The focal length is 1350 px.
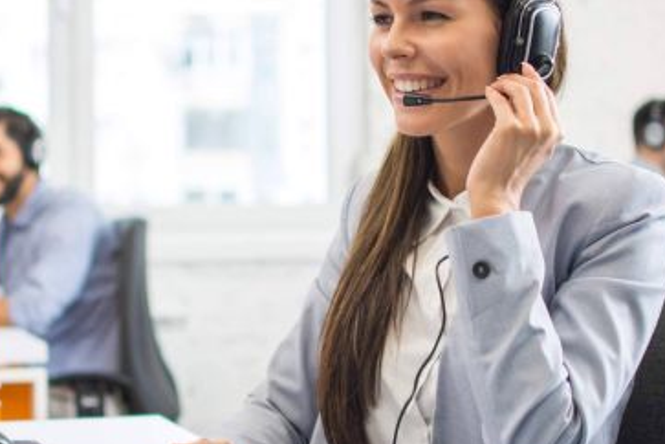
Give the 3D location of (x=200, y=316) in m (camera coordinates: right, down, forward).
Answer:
(-0.45, 0.32, 4.63)

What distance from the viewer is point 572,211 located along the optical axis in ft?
4.29

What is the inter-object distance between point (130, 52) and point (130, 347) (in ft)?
4.90

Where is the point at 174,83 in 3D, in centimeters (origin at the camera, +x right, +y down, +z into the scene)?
(-55, -49, 474)

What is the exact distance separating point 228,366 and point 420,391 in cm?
332

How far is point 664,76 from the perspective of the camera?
200 inches

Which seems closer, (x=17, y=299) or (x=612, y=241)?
(x=612, y=241)

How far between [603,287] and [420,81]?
12.0 inches

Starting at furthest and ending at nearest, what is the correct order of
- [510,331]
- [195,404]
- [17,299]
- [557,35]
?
[195,404]
[17,299]
[557,35]
[510,331]

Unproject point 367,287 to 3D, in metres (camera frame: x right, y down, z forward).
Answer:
(0.04, 0.07, 1.44)

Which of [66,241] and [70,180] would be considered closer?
[66,241]

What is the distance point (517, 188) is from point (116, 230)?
257cm

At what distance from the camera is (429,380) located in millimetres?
1368

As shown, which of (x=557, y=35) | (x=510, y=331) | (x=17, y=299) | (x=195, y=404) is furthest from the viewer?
(x=195, y=404)

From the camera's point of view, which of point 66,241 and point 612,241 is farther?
point 66,241

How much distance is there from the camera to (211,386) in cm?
463

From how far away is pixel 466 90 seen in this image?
4.63ft

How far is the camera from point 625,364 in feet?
4.01

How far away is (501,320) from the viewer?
117 centimetres

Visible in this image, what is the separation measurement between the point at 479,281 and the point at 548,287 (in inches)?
6.3

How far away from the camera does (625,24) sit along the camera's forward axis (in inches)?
199

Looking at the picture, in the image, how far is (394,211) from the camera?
4.87 ft

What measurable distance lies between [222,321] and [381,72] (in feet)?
10.7
